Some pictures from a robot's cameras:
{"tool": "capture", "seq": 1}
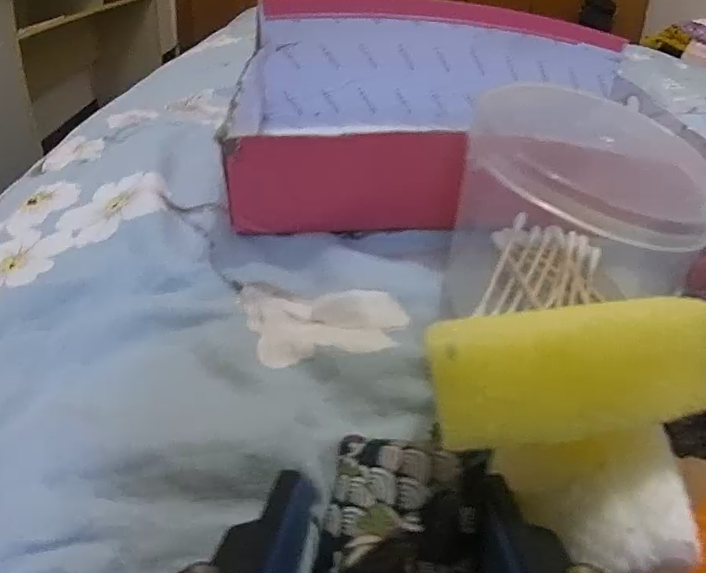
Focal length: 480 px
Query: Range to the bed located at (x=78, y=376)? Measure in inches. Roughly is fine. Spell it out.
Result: six inches
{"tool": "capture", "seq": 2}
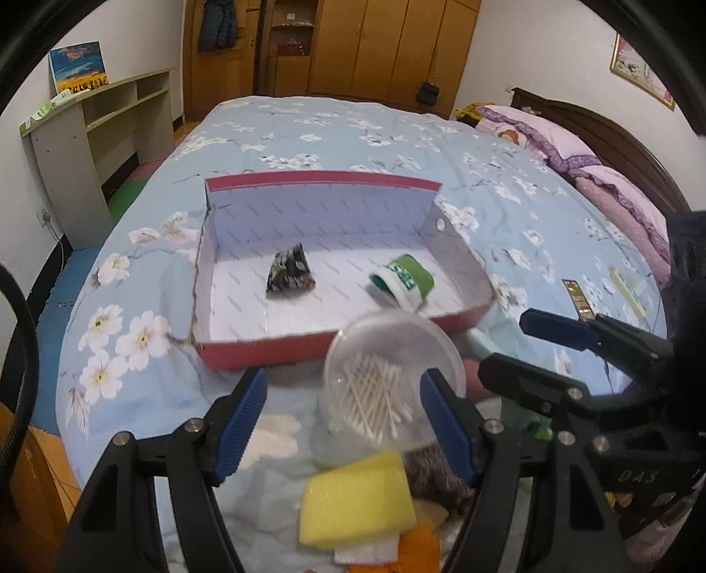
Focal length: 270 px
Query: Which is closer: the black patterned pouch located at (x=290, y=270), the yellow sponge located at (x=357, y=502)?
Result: the yellow sponge
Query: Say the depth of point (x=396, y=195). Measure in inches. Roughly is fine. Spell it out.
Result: twelve inches
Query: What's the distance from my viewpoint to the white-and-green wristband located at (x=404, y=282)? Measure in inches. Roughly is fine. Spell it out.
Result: ten inches
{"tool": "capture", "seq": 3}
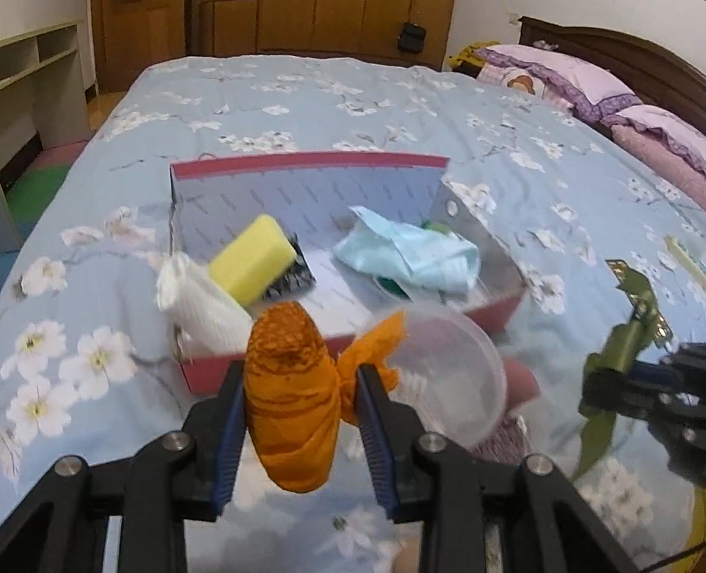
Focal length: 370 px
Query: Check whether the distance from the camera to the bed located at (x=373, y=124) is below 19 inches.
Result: no
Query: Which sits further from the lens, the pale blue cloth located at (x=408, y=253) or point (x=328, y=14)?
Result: point (x=328, y=14)
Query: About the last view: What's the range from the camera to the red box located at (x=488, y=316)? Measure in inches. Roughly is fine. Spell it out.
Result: eleven inches
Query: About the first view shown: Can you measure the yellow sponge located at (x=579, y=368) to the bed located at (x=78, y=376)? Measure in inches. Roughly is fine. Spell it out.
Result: six inches
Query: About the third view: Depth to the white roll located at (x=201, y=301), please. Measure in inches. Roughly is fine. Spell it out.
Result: eight inches
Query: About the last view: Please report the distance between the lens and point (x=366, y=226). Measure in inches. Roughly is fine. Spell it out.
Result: thirteen inches
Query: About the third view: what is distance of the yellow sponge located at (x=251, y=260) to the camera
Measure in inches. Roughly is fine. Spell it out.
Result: ten inches
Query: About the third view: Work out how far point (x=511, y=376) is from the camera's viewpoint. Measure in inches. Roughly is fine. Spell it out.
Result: ten inches
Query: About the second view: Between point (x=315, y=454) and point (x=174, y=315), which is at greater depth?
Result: point (x=174, y=315)
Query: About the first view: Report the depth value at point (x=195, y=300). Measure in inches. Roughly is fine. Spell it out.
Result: seven inches
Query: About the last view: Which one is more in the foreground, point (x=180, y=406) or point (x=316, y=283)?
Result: point (x=180, y=406)
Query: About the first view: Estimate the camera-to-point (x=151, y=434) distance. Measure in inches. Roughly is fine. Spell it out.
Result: five inches
